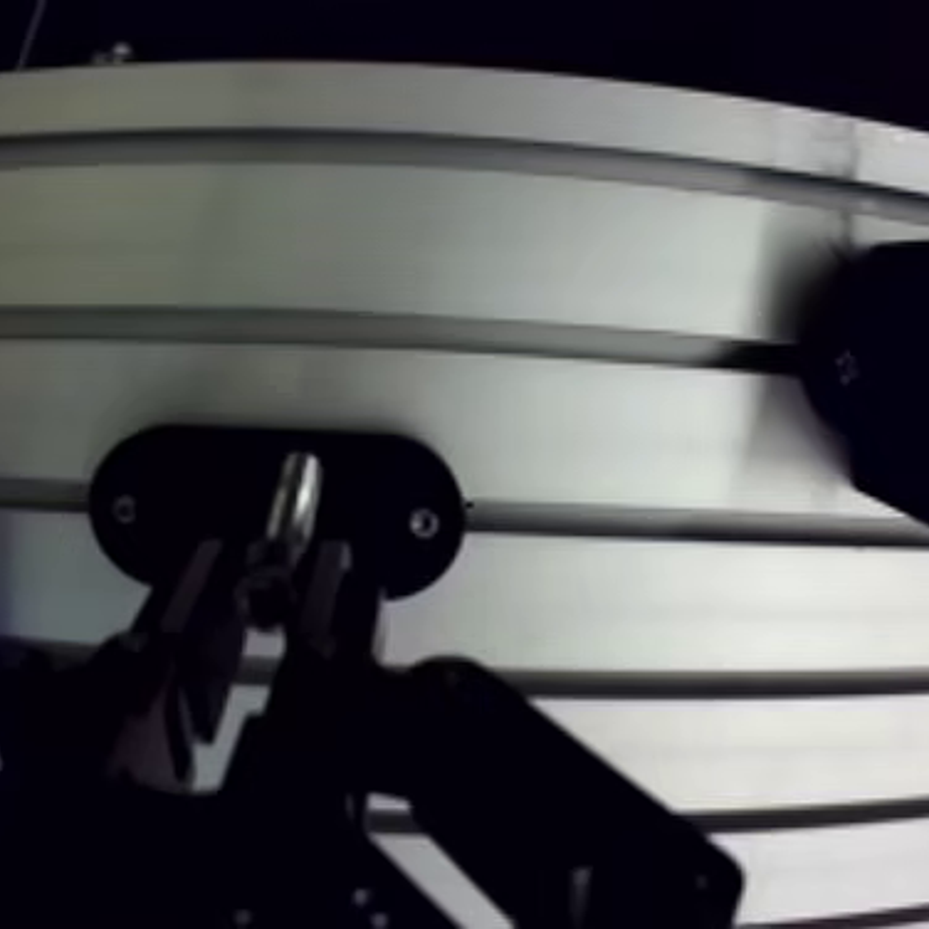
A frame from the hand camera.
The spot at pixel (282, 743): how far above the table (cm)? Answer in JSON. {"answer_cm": 15.5}
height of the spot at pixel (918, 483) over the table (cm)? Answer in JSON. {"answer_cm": 4.1}
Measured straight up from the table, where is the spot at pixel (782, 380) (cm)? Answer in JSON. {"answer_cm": 0.0}
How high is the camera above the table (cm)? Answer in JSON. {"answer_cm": 25.7}
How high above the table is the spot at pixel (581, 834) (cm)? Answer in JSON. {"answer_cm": 16.9}
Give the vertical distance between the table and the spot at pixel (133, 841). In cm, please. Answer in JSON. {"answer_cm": 17.6}
